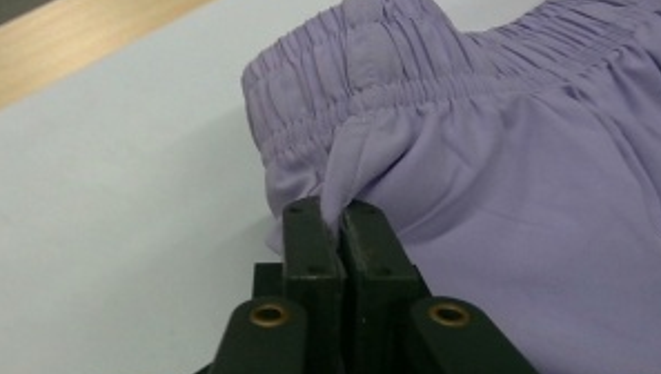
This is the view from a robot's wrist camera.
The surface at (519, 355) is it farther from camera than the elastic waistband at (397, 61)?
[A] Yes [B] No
[B]
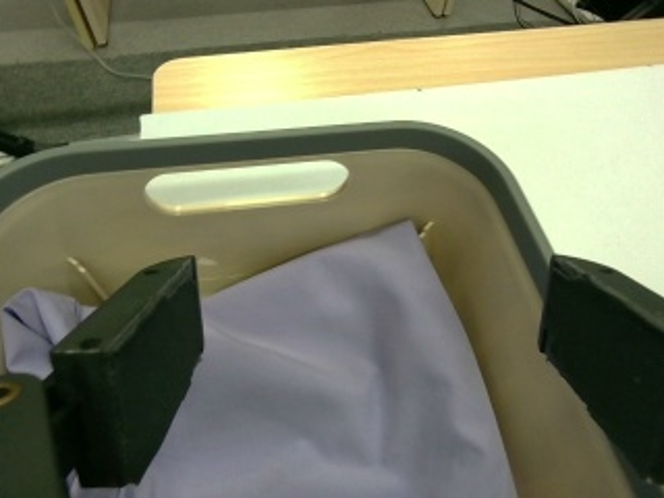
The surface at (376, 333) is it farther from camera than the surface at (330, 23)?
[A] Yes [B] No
[B]
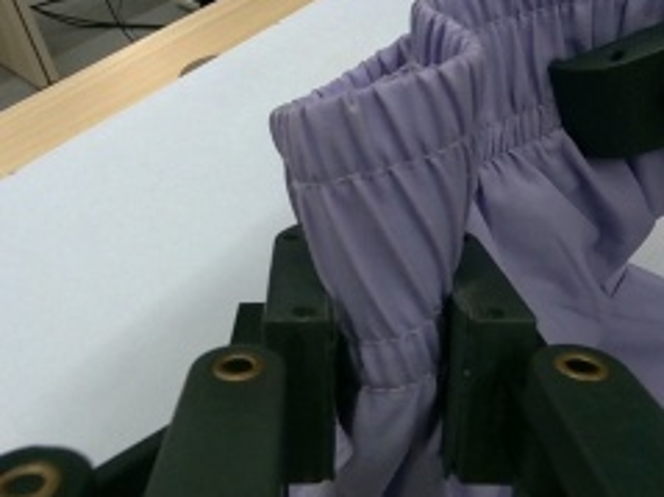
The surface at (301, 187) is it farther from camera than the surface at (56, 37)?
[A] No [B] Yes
[A]
